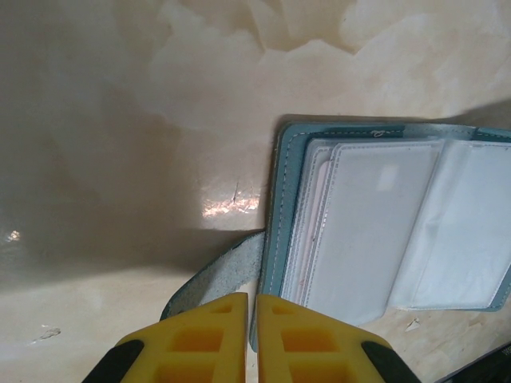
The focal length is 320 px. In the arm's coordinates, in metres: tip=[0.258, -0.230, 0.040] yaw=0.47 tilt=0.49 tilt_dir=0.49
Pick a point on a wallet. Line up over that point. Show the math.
Wallet: at (275, 231)
Where the gripper would land: (219, 261)
Offset right in the image: about 0.021 m
Offset up in the image: about 0.008 m
Image right, in the arm's axes = (cos(yaw), sin(yaw)) = (cos(0.47), sin(0.47)) = (0.892, 0.453)
Image up, in the arm's axes = (-sin(yaw), cos(yaw)) = (-0.453, 0.892)
Move = offset right * image right + offset up * image up = 0.021 * (0.892, 0.453) + 0.008 * (-0.453, 0.892) = (0.015, 0.017) m
Target = tip + move = (0.258, -0.230) + (0.015, 0.017) = (0.273, -0.213) m
Distance to move = sqrt(0.015^2 + 0.017^2) = 0.023 m
Lined up already (within 0.02 m)? 0.023 >= 0.02, so no
